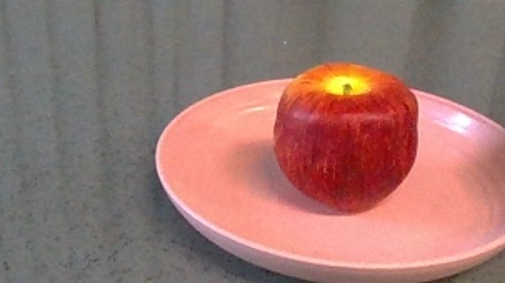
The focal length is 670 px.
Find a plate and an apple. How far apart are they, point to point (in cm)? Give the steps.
Plate: at (470, 197), depth ≈ 34.8 cm
Apple: at (345, 127), depth ≈ 30.3 cm
Offset across the image ≈ 8.0 cm
Depth offset = 34.8 - 30.3 = 4.5 cm
Total distance = √(offset across the image² + depth offset²) = √(8.0² + 4.5²) = 9.2 cm
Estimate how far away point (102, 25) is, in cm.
61.7
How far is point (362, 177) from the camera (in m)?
0.31
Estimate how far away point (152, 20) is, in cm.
62.9
